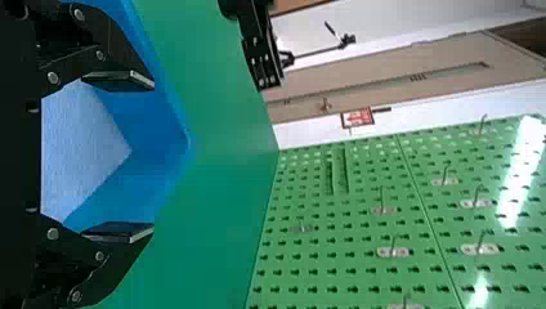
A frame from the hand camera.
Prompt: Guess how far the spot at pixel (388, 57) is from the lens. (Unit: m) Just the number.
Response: 2.25

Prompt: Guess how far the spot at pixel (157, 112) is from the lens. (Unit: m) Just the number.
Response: 0.37

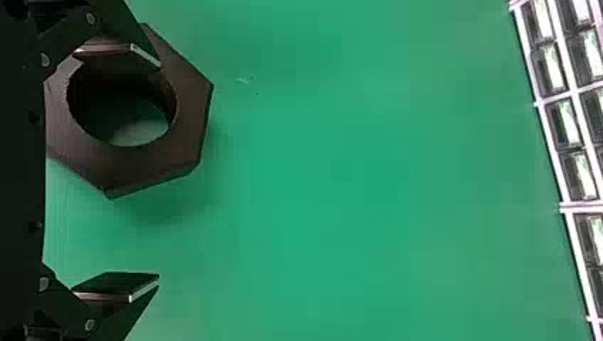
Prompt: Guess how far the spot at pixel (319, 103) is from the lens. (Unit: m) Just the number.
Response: 0.28

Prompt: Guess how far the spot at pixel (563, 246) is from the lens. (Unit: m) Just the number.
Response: 0.45

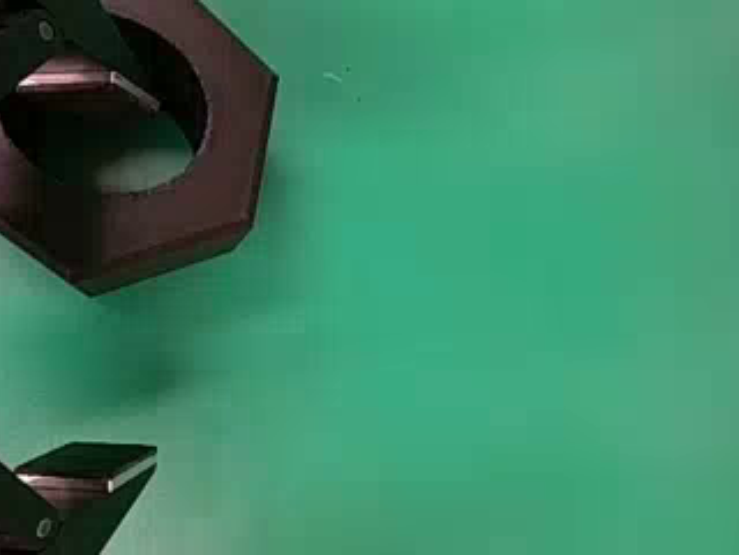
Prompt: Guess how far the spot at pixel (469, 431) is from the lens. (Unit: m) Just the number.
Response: 0.23

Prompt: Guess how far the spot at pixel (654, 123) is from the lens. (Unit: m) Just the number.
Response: 0.30

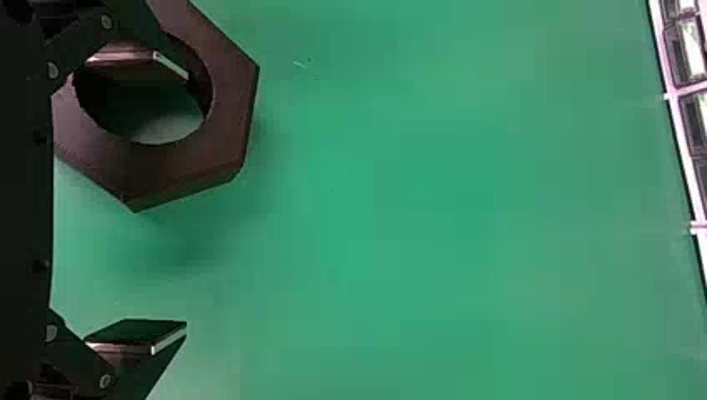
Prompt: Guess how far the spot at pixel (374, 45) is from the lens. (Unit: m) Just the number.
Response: 0.26

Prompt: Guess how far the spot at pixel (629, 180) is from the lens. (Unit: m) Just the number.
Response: 0.39

